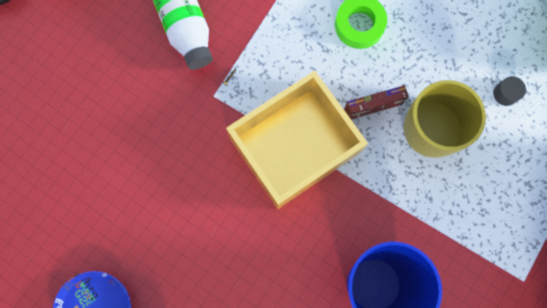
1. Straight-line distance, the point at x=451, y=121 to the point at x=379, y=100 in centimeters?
10
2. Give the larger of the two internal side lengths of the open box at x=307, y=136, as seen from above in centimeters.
10
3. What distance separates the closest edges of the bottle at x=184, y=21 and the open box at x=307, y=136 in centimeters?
8
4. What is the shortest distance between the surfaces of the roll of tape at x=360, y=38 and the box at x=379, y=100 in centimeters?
6
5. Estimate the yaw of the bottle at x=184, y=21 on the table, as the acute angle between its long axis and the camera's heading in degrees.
23
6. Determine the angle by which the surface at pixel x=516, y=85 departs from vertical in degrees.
90
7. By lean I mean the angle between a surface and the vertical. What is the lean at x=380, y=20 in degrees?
90
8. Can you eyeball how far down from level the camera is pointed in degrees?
79
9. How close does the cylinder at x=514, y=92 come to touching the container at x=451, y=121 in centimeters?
5
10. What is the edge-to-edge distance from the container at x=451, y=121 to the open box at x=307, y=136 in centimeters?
5
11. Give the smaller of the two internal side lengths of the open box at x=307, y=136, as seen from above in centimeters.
9
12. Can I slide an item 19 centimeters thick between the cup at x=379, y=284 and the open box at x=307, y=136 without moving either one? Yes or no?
No.
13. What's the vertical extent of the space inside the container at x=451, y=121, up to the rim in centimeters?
6
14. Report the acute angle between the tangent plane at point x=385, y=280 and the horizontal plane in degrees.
0
